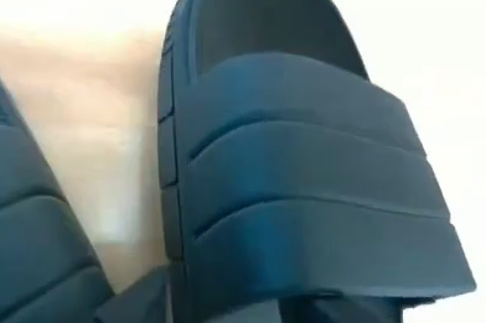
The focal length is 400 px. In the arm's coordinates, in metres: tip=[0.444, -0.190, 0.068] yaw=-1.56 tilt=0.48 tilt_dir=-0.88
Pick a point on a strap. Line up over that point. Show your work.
Strap: pixel (309, 211)
Spot straight below the gripper: (225, 284)
Gap right in the image ≈ 0.010 m
Gap up in the image ≈ 0.021 m
Image right, in the arm's axes = (cos(yaw), sin(yaw)) = (cos(-1.56), sin(-1.56)) = (0.011, -1.000)
Image up, in the arm's axes = (-sin(yaw), cos(yaw)) = (1.000, 0.011)
Move = gap right * image right + gap up * image up = 0.010 * (0.011, -1.000) + 0.021 * (1.000, 0.011) = (0.021, -0.010) m
Goal = tip + move = (0.444, -0.190) + (0.021, -0.010) = (0.465, -0.200) m
Distance to move = sqrt(0.021^2 + (-0.010)^2) = 0.023 m
Lined up to begin with (within 0.02 m)? 0.023 >= 0.02, so no
